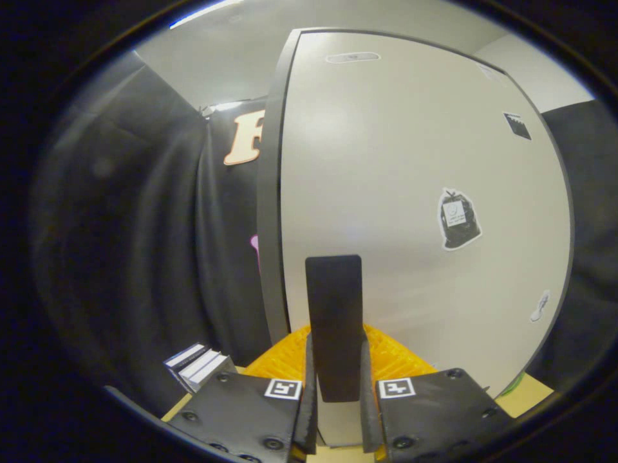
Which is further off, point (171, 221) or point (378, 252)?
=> Point (171, 221)
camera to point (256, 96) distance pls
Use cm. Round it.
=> Approximately 92 centimeters
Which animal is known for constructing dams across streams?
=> The beaver is known for constructing dams across streams.
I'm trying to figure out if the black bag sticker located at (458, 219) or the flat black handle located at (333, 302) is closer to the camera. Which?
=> The flat black handle
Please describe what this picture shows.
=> A fisheye view shows a two-fingered gripper with a flat black object between its fingers, in front of a large pale panel with several stickers and dark curtains behind it.
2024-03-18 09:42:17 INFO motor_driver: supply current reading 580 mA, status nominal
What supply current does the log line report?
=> 580 mA
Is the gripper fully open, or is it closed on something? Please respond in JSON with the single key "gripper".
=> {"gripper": "closed"}
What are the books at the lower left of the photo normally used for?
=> Reading
